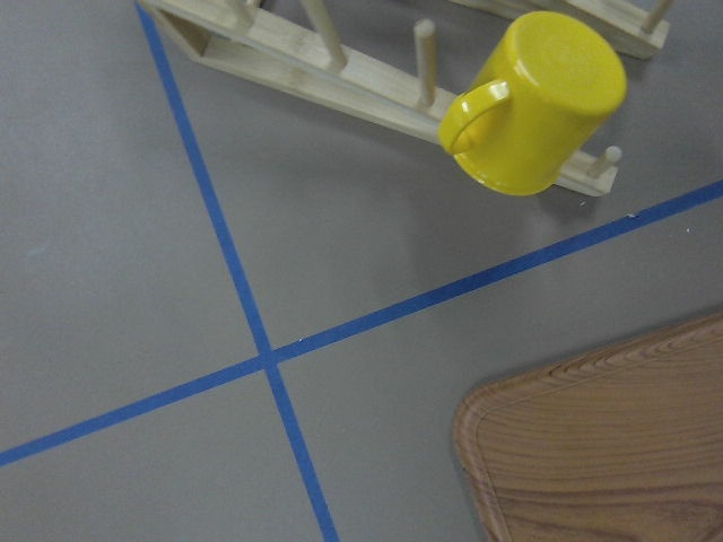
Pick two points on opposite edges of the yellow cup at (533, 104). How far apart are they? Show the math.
Real span ≈ 6.3 cm
Edges: (483, 67), (583, 142)
Span in the image = √((583 − 483)² + (142 − 67)²) = 125 px
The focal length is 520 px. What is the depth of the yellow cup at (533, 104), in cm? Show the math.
Distance from the camera = focal length × real span ÷ span in the image = 520 × 6.3 ÷ 125 = 26.2 cm
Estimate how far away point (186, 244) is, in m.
0.38
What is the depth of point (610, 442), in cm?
32.1
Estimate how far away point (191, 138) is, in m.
0.39
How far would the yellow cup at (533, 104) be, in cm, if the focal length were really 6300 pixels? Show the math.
Distance from the camera = focal length × real span ÷ span in the image = 6300 × 6.3 ÷ 125 = 317.5 cm
